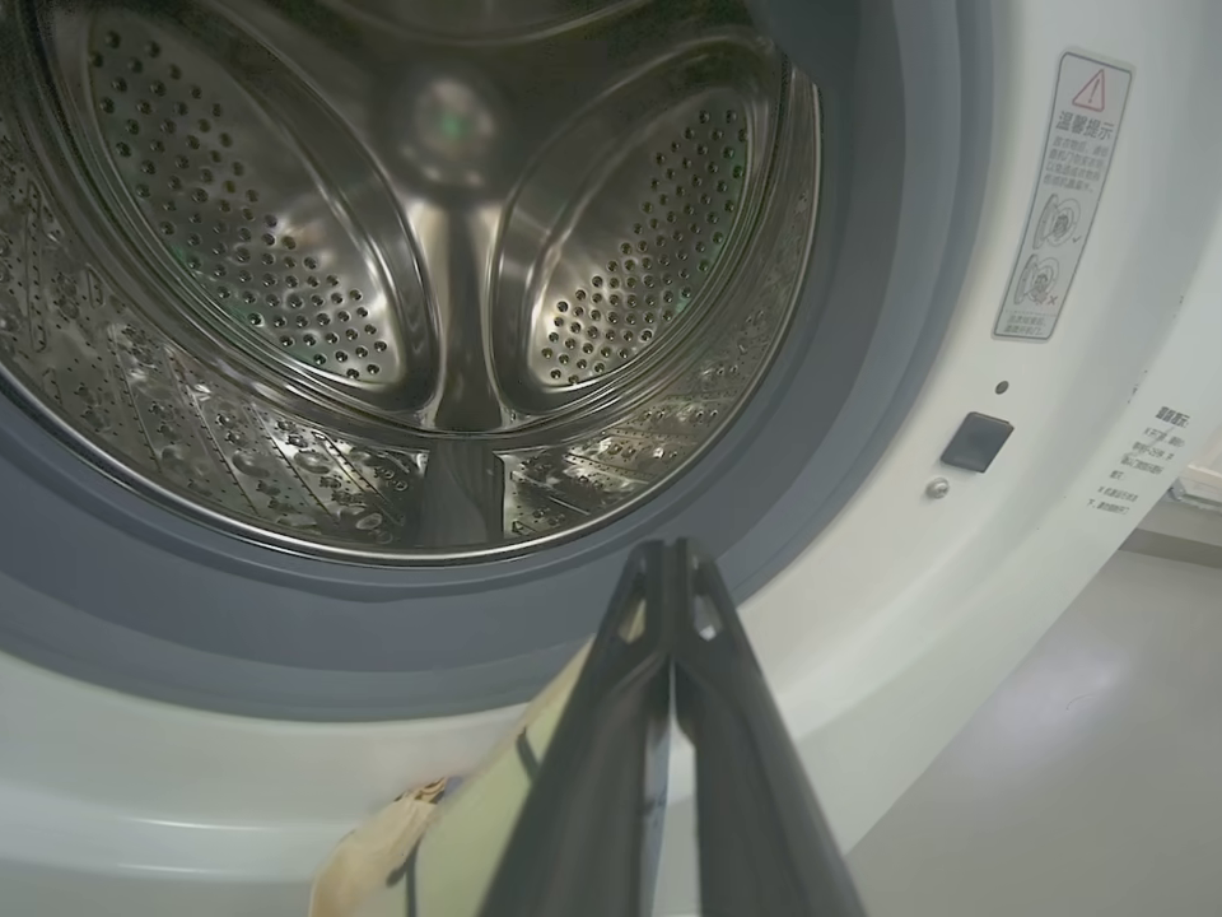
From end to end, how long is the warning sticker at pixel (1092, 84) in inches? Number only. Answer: 3.1
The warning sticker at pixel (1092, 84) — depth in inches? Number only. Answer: 6.5
